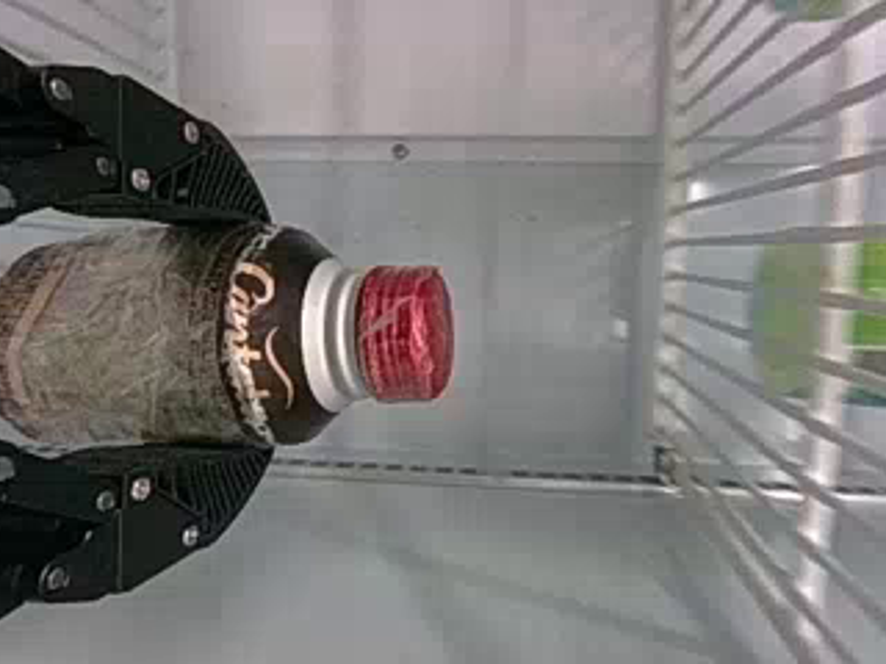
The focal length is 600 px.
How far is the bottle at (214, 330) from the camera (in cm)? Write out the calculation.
True size ~ 5.9 cm
Endpoints: (214, 228), (214, 441)
Apparent size = 441 - 228 = 213 px
Depth = focal length * true size / apparent size = 600 * 5.9 / 213 = 16.6 cm
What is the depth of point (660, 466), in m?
0.32
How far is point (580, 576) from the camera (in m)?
0.23
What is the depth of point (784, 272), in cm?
18.9
